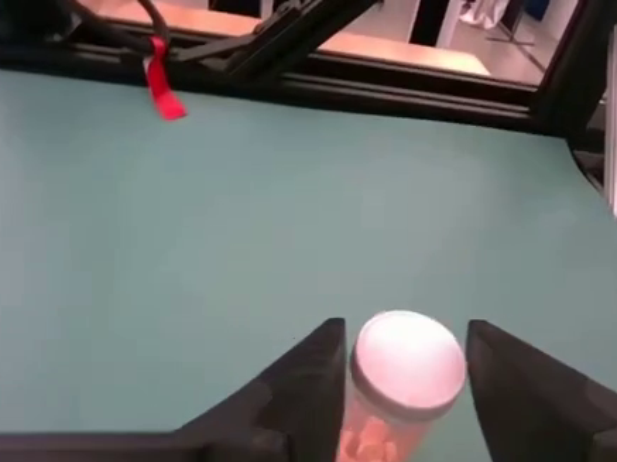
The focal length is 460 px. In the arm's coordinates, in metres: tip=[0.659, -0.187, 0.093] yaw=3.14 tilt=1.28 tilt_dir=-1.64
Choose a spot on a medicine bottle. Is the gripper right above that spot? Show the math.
Medicine bottle: pixel (405, 370)
Spot straight below the gripper: (409, 338)
Gap right in the picture: about -0.002 m
Gap up in the picture: about -0.010 m
Picture right, in the arm's axes = (cos(yaw), sin(yaw)) = (cos(3.14), sin(3.14)) = (-1.000, 0.002)
Picture up, in the arm's axes = (-sin(yaw), cos(yaw)) = (-0.002, -1.000)
Move = gap right * picture right + gap up * picture up = -0.002 * (-1.000, 0.002) + (-0.010) * (-0.002, -1.000) = (0.002, 0.010) m
Target = tip + move = (0.659, -0.187) + (0.002, 0.010) = (0.661, -0.177) m
Length of the move = sqrt(0.002^2 + 0.010^2) = 0.010 m
Lined up (within 0.02 m)? 0.010 < 0.02, so yes
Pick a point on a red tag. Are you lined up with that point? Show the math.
Red tag: pixel (163, 85)
Spot straight below the gripper: (409, 338)
Gap right in the picture: about -0.128 m
Gap up in the picture: about 0.203 m
Picture right, in the arm's axes = (cos(yaw), sin(yaw)) = (cos(3.14), sin(3.14)) = (-1.000, 0.002)
Picture up, in the arm's axes = (-sin(yaw), cos(yaw)) = (-0.002, -1.000)
Move = gap right * picture right + gap up * picture up = -0.128 * (-1.000, 0.002) + 0.203 * (-0.002, -1.000) = (0.128, -0.203) m
Target = tip + move = (0.659, -0.187) + (0.128, -0.203) = (0.787, -0.390) m
Length of the move = sqrt(0.128^2 + (-0.203)^2) = 0.240 m
Lined up (within 0.02 m)? 0.240 >= 0.02, so no
